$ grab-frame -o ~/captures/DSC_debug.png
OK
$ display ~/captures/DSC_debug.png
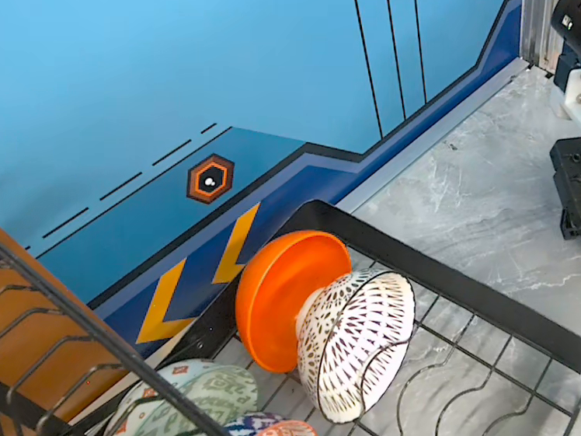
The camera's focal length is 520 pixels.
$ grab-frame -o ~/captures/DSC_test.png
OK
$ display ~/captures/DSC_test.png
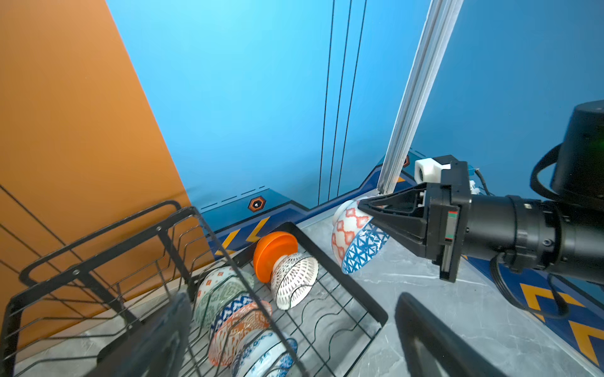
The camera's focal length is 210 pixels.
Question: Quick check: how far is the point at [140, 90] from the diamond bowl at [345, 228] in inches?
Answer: Looks like 13.1 inches.

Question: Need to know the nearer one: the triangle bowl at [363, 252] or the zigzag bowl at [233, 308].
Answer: Should be the triangle bowl.

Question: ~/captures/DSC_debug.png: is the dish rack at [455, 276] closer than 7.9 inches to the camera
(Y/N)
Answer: N

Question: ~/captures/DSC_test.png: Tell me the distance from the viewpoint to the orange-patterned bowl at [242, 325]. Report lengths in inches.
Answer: About 13.4 inches from the camera.

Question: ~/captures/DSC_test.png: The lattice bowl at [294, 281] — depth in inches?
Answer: It's about 16.8 inches away.

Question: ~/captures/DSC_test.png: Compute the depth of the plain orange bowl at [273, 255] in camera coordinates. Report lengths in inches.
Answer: Approximately 18.1 inches.

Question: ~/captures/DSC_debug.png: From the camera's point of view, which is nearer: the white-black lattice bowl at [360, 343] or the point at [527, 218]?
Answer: Looks like the white-black lattice bowl at [360, 343].

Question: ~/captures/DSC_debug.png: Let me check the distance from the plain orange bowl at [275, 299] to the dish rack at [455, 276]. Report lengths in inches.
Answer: It comes to 5.7 inches.

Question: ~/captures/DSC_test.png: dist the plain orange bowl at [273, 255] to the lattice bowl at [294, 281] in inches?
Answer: It comes to 2.7 inches.

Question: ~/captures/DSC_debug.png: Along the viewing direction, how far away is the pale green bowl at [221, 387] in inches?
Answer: 15.2 inches or so.

